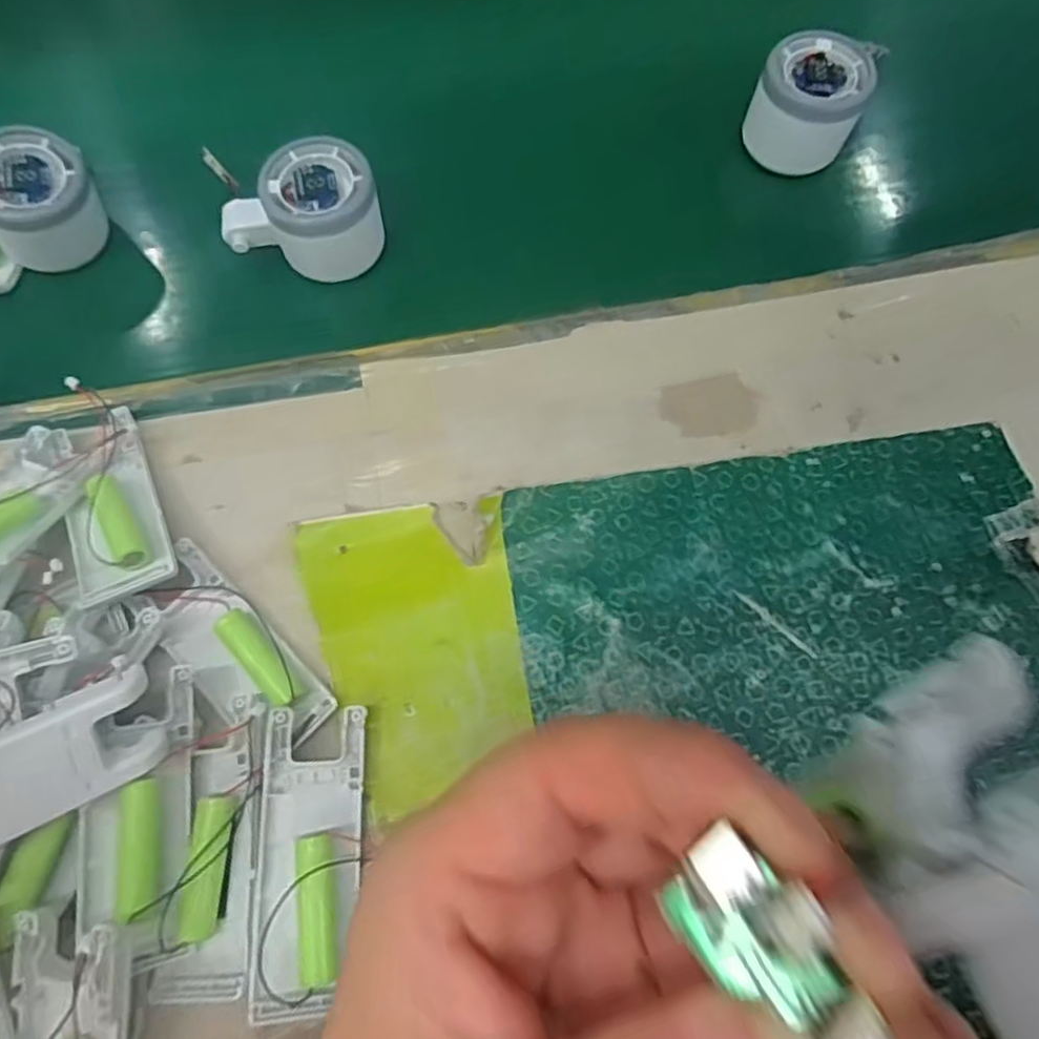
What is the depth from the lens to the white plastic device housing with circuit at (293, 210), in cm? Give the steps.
Opposite edges: (220, 212), (382, 212)
True span across the line of sight ≈ 8.7 cm
Span in pixels = 382 − 220 = 162 px
Focal length ≈ 730 px
Distance = focal length × true span ÷ span in pixels = 730 × 8.7 ÷ 162 = 39.2 cm
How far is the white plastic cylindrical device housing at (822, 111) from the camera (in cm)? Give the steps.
Opposite edges: (838, 32), (779, 175)
True span across the line of sight ≈ 9.0 cm
Span in pixels = √((838 − 779)² + (175 − 32)²) = 155 px
Distance = focal length × true span ÷ span in pixels = 730 × 9.0 ÷ 155 = 42.4 cm
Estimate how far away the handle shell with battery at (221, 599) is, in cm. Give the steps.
Opposite edges: (175, 544), (328, 718)
True span across the line of sight ≈ 9.9 cm
Span in pixels = √((328 − 175)² + (718 − 544)²) = 232 px
Distance = focal length × true span ÷ span in pixels = 730 × 9.9 ÷ 232 = 31.2 cm
